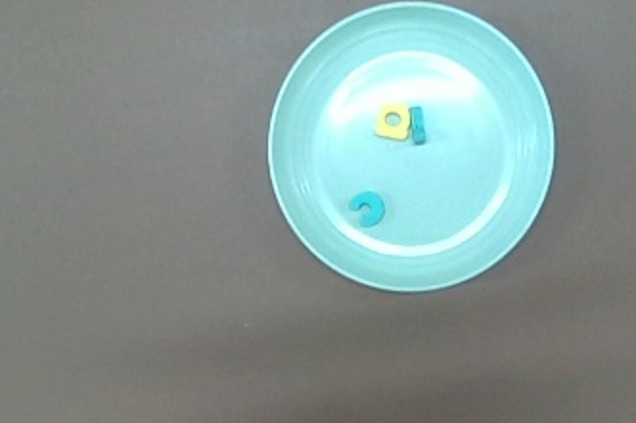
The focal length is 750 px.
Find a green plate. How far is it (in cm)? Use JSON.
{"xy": [408, 209], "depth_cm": 53.6}
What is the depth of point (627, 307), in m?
0.550
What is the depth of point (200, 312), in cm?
56.4
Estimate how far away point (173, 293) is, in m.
0.562
